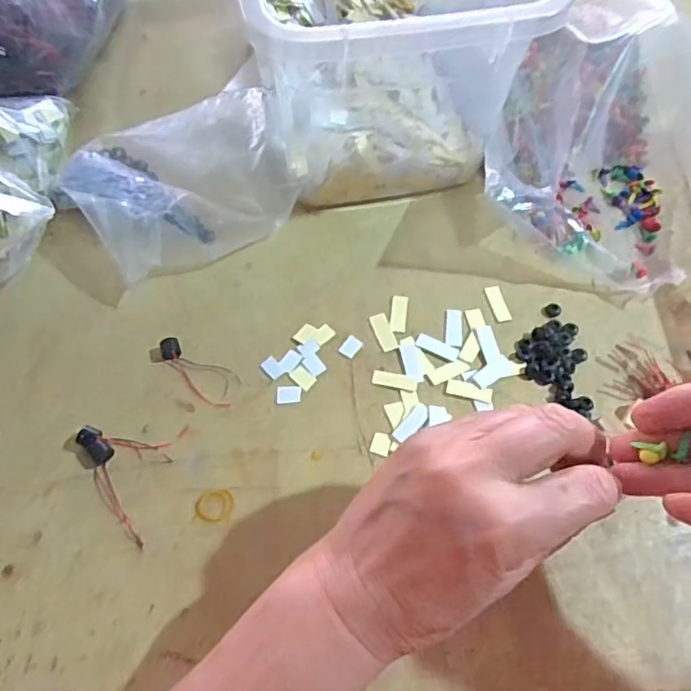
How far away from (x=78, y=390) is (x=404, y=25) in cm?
28.1

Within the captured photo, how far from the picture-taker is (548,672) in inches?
11.30

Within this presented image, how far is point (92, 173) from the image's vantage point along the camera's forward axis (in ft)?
1.277

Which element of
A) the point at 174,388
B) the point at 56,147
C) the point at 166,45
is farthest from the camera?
the point at 166,45

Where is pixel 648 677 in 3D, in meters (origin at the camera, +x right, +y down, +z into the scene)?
(0.150, 0.165, 0.285)

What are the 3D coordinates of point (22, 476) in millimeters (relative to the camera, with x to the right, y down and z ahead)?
(-181, 74, 323)

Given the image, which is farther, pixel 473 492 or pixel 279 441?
pixel 279 441

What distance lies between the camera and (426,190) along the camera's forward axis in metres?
0.431

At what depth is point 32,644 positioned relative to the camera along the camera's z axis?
0.285 m

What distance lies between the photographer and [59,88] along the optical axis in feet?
1.488

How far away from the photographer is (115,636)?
0.286 m

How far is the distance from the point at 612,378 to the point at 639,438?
4.68 inches

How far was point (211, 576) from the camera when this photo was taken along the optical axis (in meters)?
0.300

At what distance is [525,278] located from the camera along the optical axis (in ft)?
1.334

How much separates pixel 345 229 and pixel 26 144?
0.235 m

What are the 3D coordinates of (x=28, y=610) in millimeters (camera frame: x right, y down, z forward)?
(-161, 135, 292)

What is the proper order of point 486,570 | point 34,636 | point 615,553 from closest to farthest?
1. point 486,570
2. point 34,636
3. point 615,553

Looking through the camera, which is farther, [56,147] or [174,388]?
[56,147]

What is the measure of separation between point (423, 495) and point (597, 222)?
0.306 meters

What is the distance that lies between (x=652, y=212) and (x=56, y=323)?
433 mm

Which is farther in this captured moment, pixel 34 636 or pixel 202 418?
pixel 202 418

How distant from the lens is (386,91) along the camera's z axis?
1.548 feet

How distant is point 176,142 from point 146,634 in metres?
0.317
